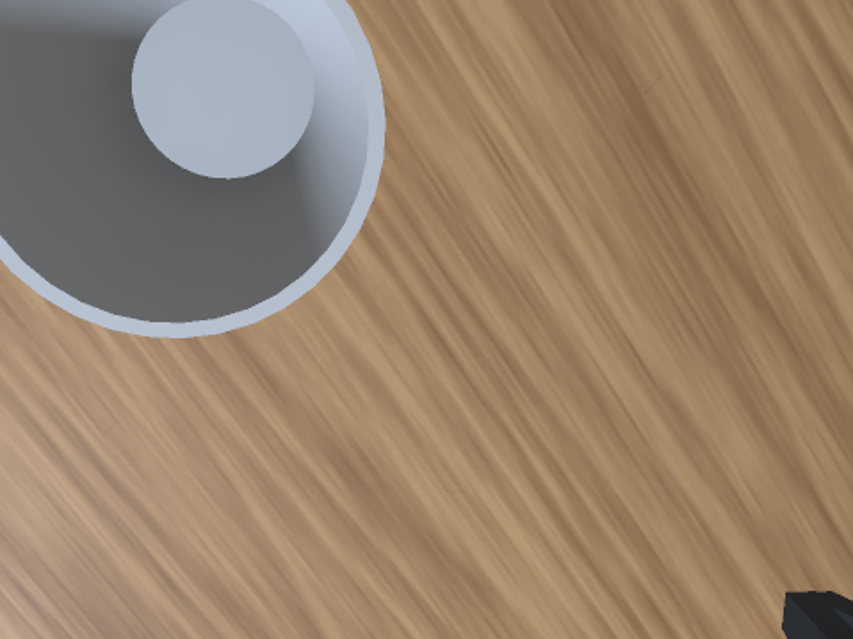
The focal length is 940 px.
Question: Give the fingertip-relative position of the cup seen at x=162, y=116, gripper frame.
[A] right 50 mm, down 28 mm, forward 171 mm
[B] left 50 mm, up 28 mm, forward 171 mm
[C] right 50 mm, up 28 mm, forward 171 mm
[D] left 50 mm, down 28 mm, forward 171 mm
Answer: [B] left 50 mm, up 28 mm, forward 171 mm

Question: From fingertips to pixel x=793, y=52, what's the distance?
[A] 219 mm
[B] 1636 mm
[C] 837 mm
[D] 428 mm
Answer: [A] 219 mm

